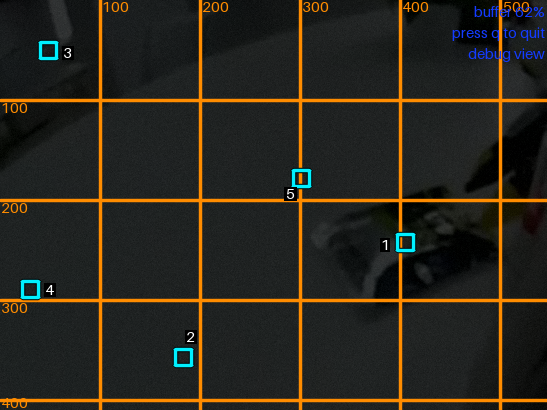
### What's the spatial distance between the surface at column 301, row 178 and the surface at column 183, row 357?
I get 0.252m.

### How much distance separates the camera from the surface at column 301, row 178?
About 0.457m from the camera.

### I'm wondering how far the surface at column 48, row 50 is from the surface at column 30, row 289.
4.790m or so.

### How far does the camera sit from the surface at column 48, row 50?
Estimated at 3.952m.

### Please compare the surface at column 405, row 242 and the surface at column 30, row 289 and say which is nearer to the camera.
Closer: the surface at column 405, row 242

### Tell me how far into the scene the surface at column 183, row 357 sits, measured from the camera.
Approximately 0.280m.

